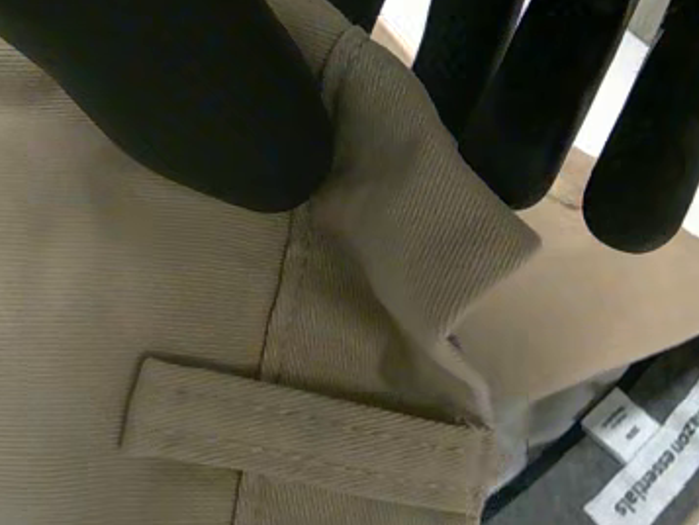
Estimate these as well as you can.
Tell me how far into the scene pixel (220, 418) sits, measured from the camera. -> About 4.9 in
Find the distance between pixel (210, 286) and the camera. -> About 4.9 in
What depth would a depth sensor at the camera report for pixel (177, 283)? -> About 5.0 in
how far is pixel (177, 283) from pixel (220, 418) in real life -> About 0.9 in
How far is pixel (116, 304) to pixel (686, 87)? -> About 3.8 in
